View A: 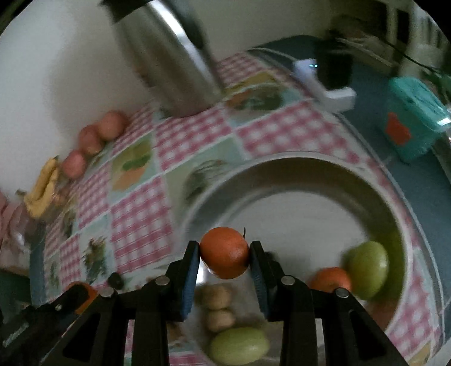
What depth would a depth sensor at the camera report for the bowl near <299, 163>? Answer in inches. 6.8 inches
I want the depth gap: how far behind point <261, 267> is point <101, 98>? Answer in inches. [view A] 10.1 inches
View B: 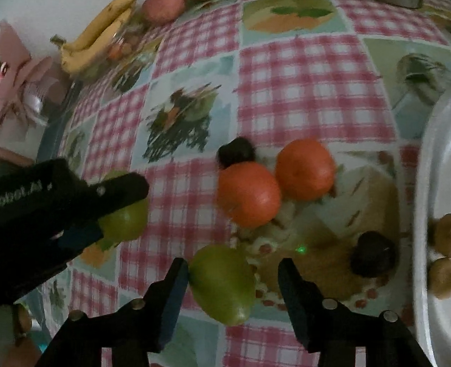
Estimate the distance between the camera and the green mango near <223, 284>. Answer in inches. 3.7 inches
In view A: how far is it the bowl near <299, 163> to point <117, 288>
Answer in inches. 11.0 inches
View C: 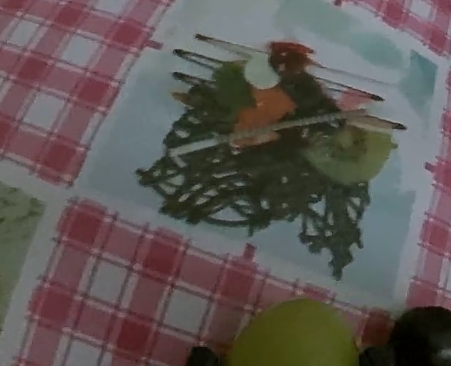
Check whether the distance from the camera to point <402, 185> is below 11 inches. yep
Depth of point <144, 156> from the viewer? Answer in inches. 5.6 inches
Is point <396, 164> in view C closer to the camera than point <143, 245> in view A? yep
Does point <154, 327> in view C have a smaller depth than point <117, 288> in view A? yep
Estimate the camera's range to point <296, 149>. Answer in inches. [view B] 4.6 inches
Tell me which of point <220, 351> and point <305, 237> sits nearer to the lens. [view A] point <220, 351>
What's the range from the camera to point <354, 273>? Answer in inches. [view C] 5.6 inches
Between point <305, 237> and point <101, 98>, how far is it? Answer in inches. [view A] 19.3 inches
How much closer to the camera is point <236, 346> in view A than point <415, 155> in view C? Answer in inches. 2.2 inches
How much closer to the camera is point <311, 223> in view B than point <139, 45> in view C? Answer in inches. 1.0 inches
